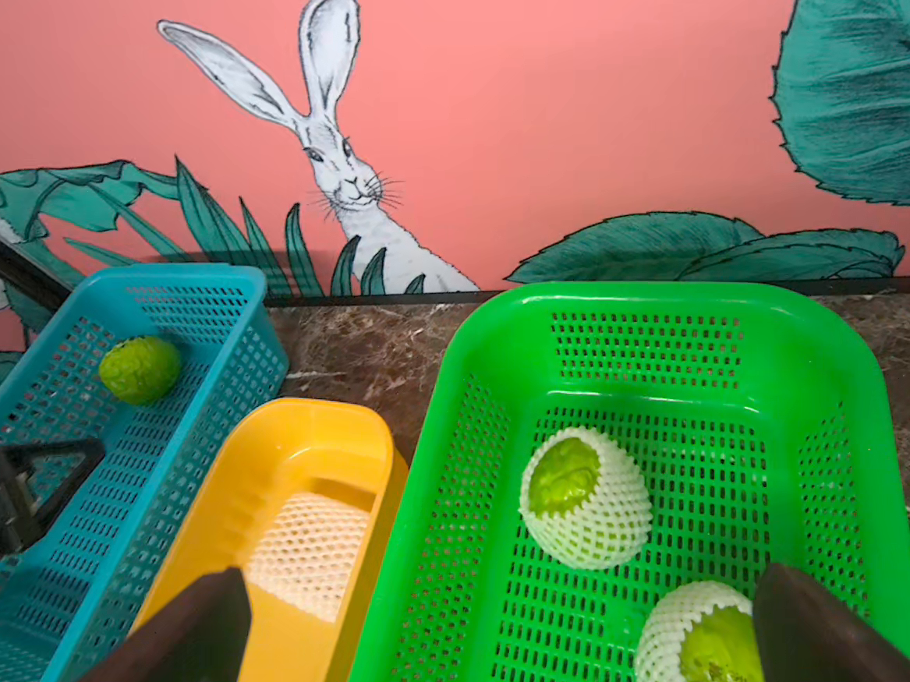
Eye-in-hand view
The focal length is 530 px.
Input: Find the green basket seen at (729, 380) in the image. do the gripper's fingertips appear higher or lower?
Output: lower
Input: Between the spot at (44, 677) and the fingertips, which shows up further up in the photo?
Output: the fingertips
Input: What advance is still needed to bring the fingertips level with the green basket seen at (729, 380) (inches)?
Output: 10.1 inches
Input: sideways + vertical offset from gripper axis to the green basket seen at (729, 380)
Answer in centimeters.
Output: 17.1 centimeters right, 13.2 centimeters down
